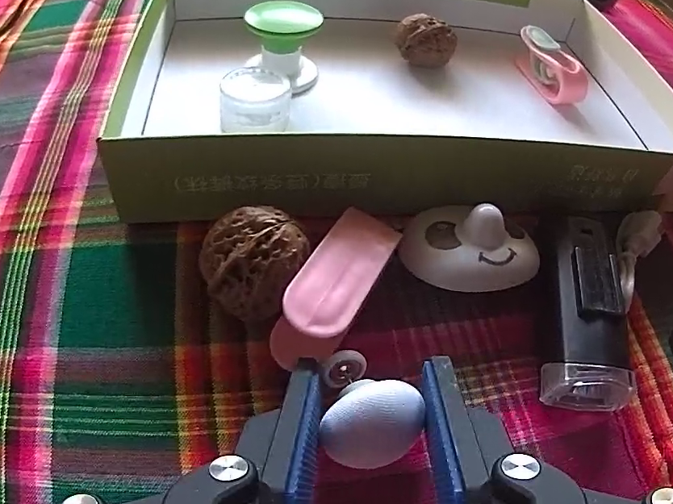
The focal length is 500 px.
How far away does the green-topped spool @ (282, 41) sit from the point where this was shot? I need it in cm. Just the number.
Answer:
18.6
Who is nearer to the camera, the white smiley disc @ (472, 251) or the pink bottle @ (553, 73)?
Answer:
white smiley disc
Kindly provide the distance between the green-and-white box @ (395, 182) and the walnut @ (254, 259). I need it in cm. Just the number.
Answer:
5.4
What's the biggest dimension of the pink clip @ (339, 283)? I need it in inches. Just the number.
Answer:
1.9
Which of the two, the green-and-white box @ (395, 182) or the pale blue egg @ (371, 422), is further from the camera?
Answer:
green-and-white box
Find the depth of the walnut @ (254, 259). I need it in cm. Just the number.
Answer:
12.1
